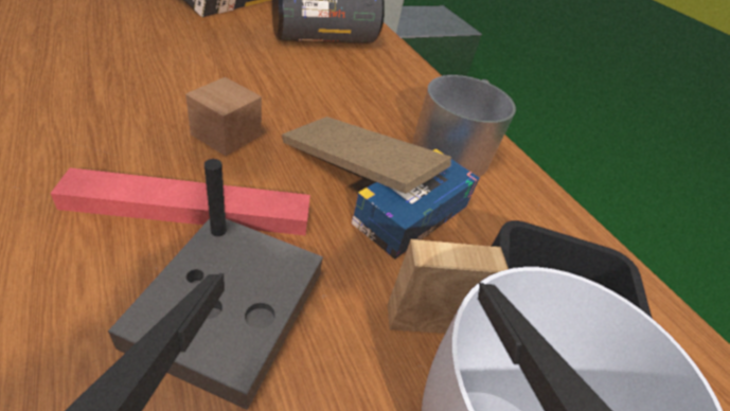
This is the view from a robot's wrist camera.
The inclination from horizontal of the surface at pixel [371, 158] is 16 deg.
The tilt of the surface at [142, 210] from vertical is 0 deg.
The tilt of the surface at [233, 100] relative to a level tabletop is 1 deg.
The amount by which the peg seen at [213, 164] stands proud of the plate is 0.053 metres.
